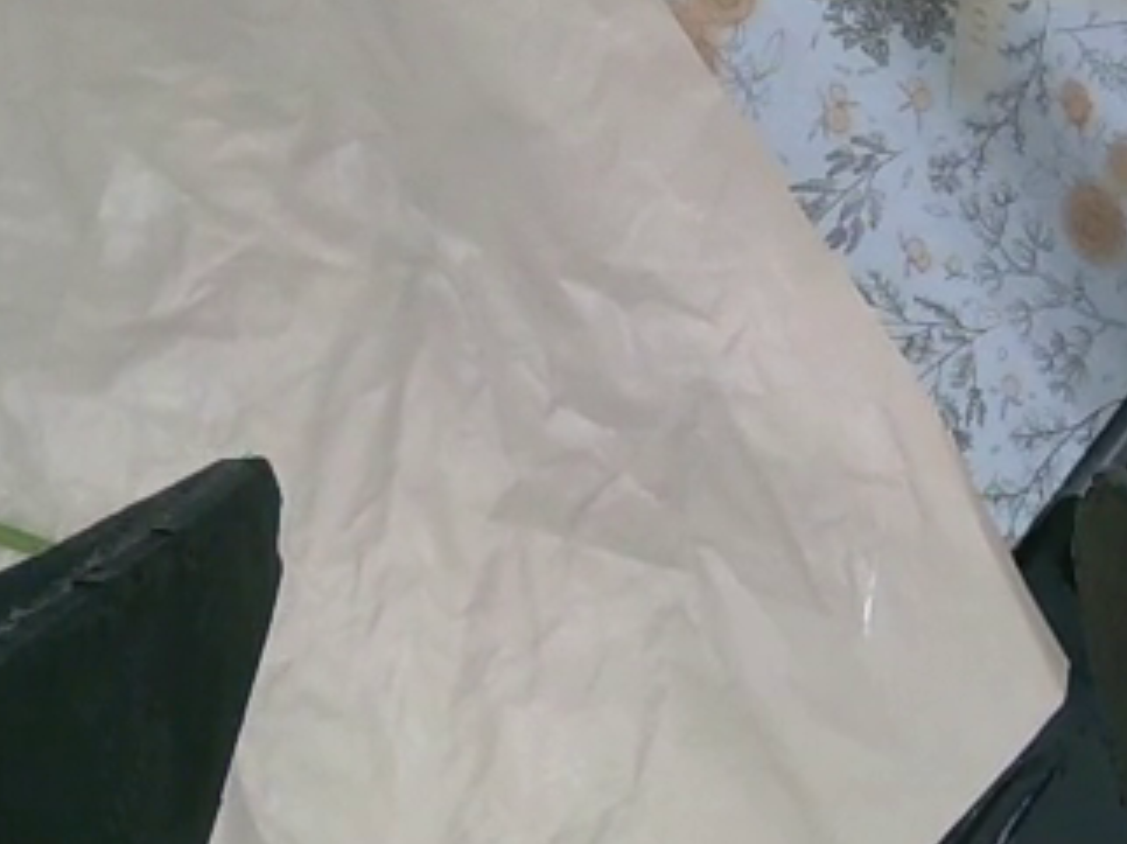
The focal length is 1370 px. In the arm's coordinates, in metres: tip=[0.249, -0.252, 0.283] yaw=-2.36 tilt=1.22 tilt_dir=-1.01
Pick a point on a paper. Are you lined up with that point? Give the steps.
Paper: pixel (113, 61)
Going straight down, the gripper lands at: (173, 625)
Gap right in the picture ≈ -0.036 m
Gap up in the picture ≈ 0.157 m
Picture right, in the arm's axes = (cos(yaw), sin(yaw)) = (cos(-2.36), sin(-2.36)) = (-0.710, -0.704)
Picture up, in the arm's axes = (-sin(yaw), cos(yaw)) = (0.704, -0.710)
Move = gap right × picture right + gap up × picture up = -0.036 × (-0.710, -0.704) + 0.157 × (0.704, -0.710) = (0.136, -0.086) m
Goal = tip + move = (0.249, -0.252) + (0.136, -0.086) = (0.385, -0.338) m
Distance to move = √(0.136² + (-0.086)²) = 0.161 m
Lined up (within 0.02 m)? 0.161 ≥ 0.02, so no
